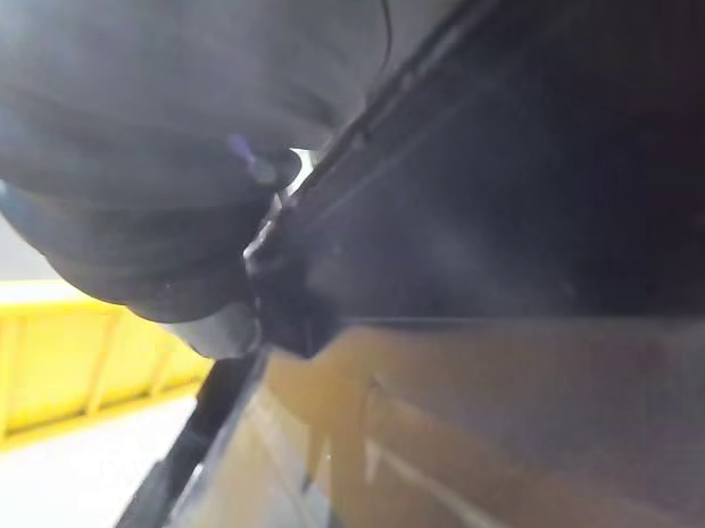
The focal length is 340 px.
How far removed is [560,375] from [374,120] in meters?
0.062

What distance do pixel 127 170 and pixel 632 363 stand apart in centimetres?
8.9

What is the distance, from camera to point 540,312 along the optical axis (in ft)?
0.180

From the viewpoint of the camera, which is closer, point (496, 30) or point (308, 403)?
point (496, 30)

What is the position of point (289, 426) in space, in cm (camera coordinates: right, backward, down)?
(-1.5, -7.9, 3.8)

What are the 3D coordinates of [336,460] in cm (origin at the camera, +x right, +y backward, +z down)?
(-0.3, -6.5, 3.8)

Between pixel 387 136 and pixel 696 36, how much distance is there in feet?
0.137

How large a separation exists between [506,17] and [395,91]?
0.018m

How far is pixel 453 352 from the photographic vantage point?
61 millimetres

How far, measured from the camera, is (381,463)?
0.060 metres

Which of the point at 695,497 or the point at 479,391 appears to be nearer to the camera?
the point at 695,497

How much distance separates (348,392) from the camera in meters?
0.071

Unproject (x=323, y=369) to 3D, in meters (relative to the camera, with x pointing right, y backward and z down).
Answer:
(-0.007, -0.077, 0.024)

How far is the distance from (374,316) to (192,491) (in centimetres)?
6.5

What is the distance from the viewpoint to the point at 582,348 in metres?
0.070

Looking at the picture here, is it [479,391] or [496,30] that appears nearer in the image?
[496,30]

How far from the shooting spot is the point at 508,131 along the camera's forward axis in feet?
0.179

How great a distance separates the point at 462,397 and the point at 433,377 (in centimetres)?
1.4

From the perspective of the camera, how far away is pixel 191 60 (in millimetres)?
47

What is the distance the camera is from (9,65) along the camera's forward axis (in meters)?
0.036

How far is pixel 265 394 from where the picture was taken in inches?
3.50
